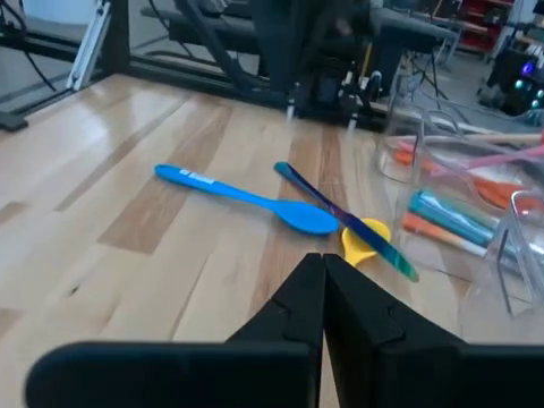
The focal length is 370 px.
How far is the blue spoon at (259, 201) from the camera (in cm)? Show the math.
Real size ≈ 19.9 cm
Edge pixels: (155, 167), (337, 227)
Size in pixels = sqrt((337 - 155)^2 + (227 - 167)^2) = 192 px
Distance = focal length * real size / size in pixels = 370 * 19.9 / 192 = 38.3 cm
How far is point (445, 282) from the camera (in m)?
0.340
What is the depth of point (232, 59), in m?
0.607
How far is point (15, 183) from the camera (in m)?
0.337
